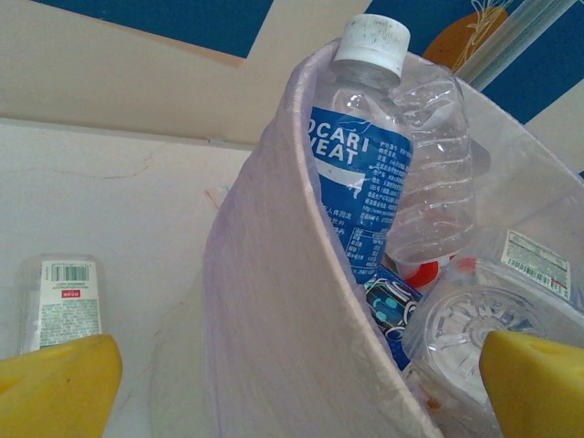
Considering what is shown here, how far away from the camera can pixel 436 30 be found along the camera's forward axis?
20.70 inches

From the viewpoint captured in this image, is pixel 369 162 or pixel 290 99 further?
pixel 369 162

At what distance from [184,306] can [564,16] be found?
0.66 metres

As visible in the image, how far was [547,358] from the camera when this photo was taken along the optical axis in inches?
2.91

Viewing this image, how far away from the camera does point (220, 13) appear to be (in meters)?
0.40

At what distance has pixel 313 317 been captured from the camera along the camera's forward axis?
0.10 m

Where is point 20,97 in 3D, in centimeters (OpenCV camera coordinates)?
(-30.6, -13.6, 39.9)

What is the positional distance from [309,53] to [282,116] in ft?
1.33

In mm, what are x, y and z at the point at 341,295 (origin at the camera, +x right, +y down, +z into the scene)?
(12, 18, 86)

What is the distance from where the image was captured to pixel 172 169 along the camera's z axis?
1.520 feet

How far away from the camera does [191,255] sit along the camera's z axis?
0.41 metres

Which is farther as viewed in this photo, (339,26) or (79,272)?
(339,26)

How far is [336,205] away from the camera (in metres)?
0.15

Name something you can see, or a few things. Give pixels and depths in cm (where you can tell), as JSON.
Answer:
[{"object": "blue-labelled bottle", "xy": [360, 173], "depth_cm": 14.6}, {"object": "crushed clear bottle", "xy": [438, 173]}, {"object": "small clear packet", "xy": [59, 301]}, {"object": "bin", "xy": [274, 301]}]

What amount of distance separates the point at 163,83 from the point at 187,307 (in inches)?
10.94

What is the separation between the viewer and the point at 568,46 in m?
0.52

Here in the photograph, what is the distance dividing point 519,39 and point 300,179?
0.64 m

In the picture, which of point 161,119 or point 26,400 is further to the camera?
point 161,119
